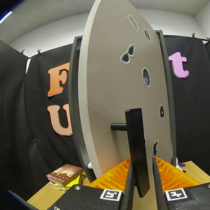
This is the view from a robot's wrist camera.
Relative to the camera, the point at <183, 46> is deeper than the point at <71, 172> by 21 cm.
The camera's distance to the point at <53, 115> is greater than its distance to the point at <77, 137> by 59 cm.
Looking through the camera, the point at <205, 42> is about 90 cm away.
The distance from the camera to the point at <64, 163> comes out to 100 cm.
